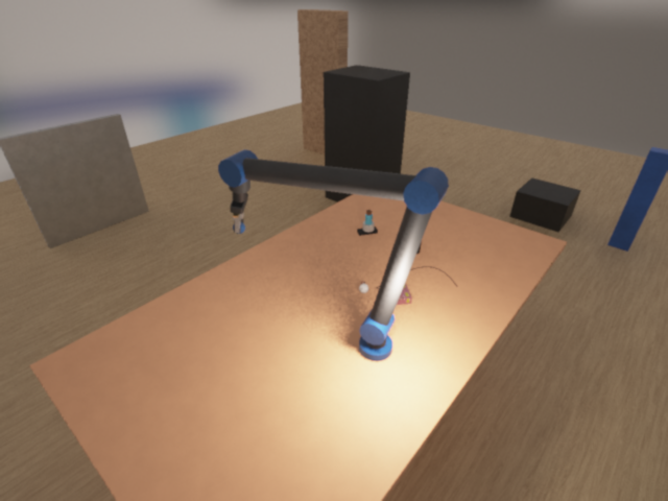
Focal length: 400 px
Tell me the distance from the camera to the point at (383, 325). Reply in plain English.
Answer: Looks like 125 centimeters.
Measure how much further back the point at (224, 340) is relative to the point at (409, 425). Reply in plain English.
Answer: 27 centimeters behind.
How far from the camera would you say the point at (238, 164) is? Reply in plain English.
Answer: It's 116 centimeters away.
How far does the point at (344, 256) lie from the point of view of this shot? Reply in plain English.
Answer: 182 centimeters, roughly.
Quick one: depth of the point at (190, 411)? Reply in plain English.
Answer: I'd estimate 116 centimeters.
